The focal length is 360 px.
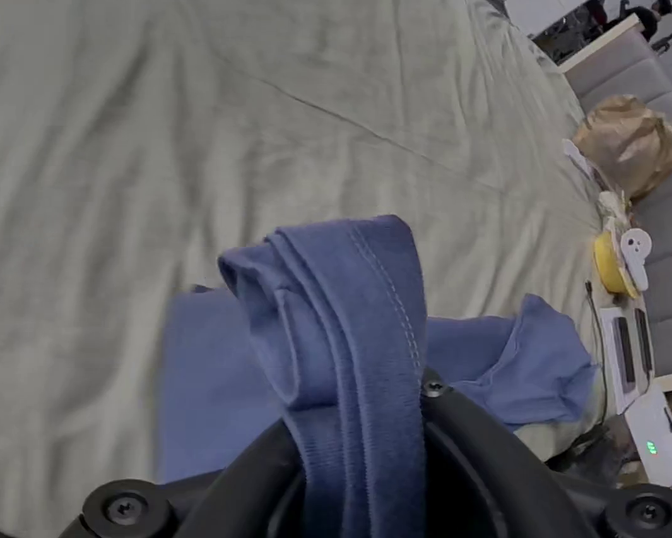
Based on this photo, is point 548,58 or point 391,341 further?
point 548,58

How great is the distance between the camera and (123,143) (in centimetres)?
21.3

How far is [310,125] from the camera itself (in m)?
0.309

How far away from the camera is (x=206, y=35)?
270 millimetres

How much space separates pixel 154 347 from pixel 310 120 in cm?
23.1

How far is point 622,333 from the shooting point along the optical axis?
56.7 cm

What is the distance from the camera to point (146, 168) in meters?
0.219

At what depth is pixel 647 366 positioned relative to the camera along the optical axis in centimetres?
64.4

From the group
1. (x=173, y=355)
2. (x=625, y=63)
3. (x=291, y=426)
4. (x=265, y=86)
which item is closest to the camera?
(x=291, y=426)

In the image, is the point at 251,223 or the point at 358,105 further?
the point at 358,105

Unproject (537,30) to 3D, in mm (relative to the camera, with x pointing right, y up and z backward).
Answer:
(1567, 1857, -2090)

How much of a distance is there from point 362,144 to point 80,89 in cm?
25.8

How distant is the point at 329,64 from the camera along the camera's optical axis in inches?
13.60

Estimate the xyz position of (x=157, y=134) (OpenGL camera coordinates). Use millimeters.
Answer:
(-132, 91, -229)

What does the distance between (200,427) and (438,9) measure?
0.761 meters

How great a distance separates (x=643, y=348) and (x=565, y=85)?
0.898m

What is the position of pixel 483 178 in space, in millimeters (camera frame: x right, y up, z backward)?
(197, 119, -443)

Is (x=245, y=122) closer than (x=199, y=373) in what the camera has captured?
No

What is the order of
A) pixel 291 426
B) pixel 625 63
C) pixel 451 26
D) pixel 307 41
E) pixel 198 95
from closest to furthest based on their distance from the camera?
1. pixel 291 426
2. pixel 198 95
3. pixel 307 41
4. pixel 451 26
5. pixel 625 63

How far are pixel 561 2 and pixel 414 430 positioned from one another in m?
3.254

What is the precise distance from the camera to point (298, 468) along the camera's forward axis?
0.073 meters

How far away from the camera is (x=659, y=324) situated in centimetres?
68.1

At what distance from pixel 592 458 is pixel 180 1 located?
744 mm
